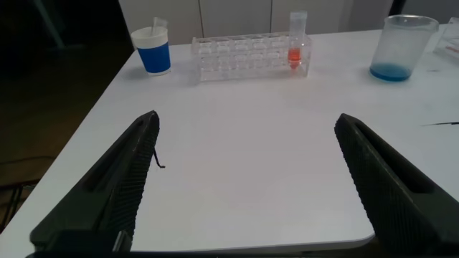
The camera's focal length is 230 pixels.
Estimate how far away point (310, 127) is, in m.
0.364
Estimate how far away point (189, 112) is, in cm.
41.6
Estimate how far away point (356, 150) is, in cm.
10.0
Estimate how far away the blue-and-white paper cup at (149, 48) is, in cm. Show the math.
Actual span ≈ 11.0 cm
Opposite edges: (148, 27), (152, 75)
Span in the image = √((152 - 148)² + (75 - 27)²) = 48 px
Depth = focal length · actual span / span in the image = 230 · 11.0 / 48 = 52.7 cm
